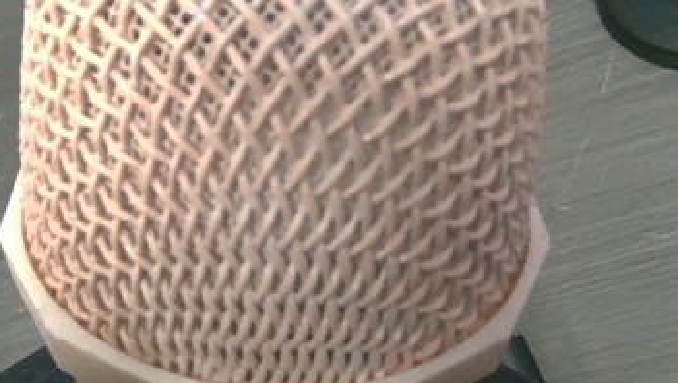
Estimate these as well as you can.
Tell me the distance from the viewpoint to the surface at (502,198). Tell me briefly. It's about 7.6 cm away.
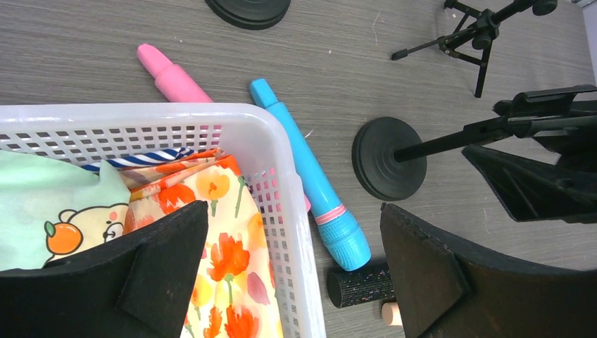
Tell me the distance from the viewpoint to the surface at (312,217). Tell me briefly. It's about 35.6 cm away.
